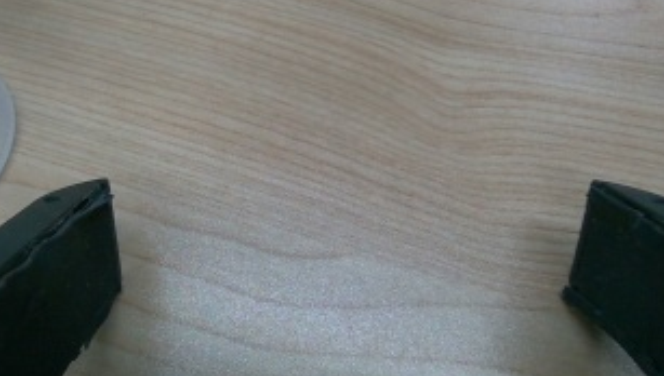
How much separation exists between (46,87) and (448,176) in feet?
0.335

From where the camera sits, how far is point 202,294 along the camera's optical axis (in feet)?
0.310

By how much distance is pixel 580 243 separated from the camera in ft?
0.278

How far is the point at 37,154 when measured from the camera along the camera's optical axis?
0.106 m

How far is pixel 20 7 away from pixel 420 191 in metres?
0.121

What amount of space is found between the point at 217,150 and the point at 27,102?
2.00 inches

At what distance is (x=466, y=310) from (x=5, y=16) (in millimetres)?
141

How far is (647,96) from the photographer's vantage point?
0.122 m

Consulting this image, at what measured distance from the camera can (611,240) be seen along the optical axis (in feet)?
0.257

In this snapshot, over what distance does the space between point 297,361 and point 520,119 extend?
7.7cm

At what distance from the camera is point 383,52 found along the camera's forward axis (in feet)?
0.406

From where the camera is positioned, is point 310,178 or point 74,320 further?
point 310,178

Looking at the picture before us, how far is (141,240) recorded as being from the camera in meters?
0.098

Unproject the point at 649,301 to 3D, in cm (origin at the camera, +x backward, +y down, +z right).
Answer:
(-7.2, 1.6, 4.6)

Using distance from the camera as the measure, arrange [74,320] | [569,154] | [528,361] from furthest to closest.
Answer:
1. [569,154]
2. [528,361]
3. [74,320]

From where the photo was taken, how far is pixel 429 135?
0.114 m

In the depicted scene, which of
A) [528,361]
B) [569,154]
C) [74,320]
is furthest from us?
[569,154]

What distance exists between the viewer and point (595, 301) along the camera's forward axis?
86 mm

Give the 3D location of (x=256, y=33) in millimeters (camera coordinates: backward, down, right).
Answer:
(-125, -42, -21)

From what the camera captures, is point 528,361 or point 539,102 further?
point 539,102

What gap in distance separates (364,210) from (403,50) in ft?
0.156

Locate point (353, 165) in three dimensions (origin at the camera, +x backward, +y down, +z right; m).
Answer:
(-0.109, -0.005, 0.005)
